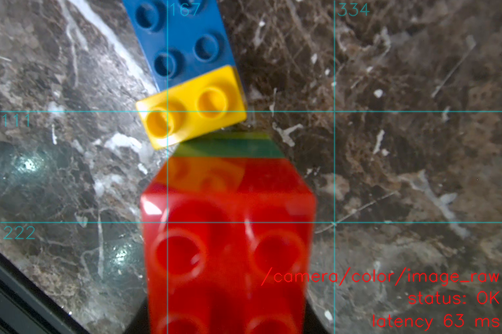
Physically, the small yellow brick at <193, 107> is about 34 millimetres in length.
